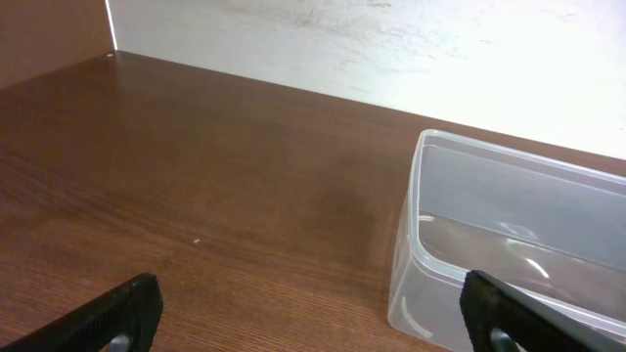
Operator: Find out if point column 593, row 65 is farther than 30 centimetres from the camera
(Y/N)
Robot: Y
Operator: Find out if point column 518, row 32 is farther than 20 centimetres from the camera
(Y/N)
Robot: Y
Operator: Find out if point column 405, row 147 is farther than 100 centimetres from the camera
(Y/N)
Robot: N
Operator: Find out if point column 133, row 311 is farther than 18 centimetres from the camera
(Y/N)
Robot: N
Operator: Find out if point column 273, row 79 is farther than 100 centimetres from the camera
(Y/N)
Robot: N
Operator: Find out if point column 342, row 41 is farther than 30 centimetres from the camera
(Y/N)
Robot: Y
